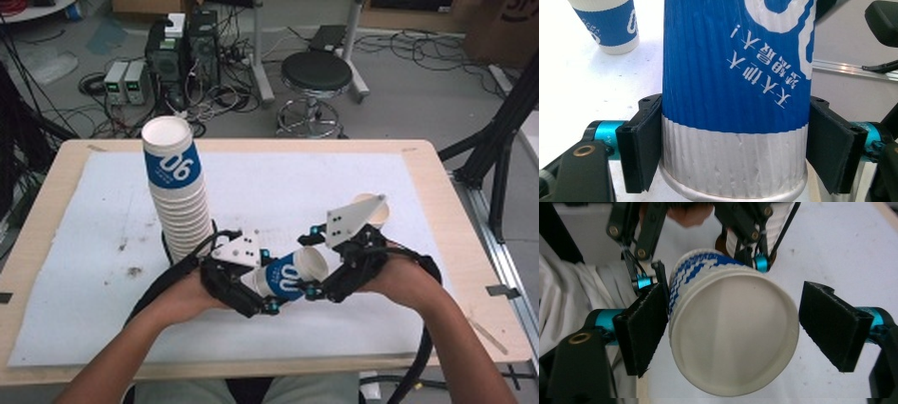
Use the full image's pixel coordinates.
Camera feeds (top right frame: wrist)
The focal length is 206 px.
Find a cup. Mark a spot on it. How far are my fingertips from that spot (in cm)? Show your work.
Where the fingertips would meet: pixel (730, 117), depth ≈ 11.2 cm
Cup: pixel (733, 87), depth ≈ 7.1 cm
Ahead = object depth - fingertip depth = 7.1 - 11.2 = -4.1 cm
Right of the fingertips ≈ -0.3 cm
Down from the fingertips ≈ -1.3 cm
Straight-line distance = √(ahead² + right² + down²) = √((-4.1)² + (-0.3)² + (-1.3)²) = 4.3 cm
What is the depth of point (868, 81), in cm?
118.3
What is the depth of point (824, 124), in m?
0.084
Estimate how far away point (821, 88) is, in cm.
114.5
